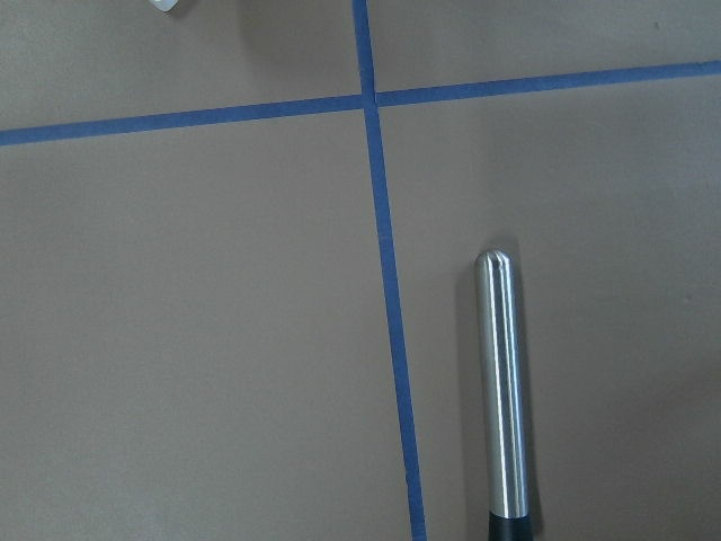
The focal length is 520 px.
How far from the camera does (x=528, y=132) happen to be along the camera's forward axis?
14.16 inches

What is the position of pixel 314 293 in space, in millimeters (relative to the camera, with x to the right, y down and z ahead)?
(-31, 14, 355)

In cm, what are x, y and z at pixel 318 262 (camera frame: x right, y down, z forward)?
(-2.9, -0.8, 35.5)

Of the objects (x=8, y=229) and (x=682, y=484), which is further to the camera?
(x=682, y=484)

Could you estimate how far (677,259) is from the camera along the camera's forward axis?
366mm

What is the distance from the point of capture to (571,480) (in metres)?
0.366

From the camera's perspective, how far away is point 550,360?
0.363 m

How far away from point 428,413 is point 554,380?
0.091 metres

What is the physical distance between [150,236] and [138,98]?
9.1 centimetres

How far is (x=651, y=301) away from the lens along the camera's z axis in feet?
1.199

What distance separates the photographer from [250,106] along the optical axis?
0.351 meters

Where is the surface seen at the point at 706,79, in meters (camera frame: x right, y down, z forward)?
(0.242, -0.136, 0.365)

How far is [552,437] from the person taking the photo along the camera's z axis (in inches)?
14.35

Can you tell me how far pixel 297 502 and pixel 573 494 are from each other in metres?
0.192

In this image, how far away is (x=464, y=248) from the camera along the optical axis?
1.178 feet

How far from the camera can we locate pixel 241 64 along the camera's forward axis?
0.350 metres

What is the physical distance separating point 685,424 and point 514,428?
127 mm

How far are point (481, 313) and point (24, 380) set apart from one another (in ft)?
1.013

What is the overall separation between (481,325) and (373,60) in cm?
19.3
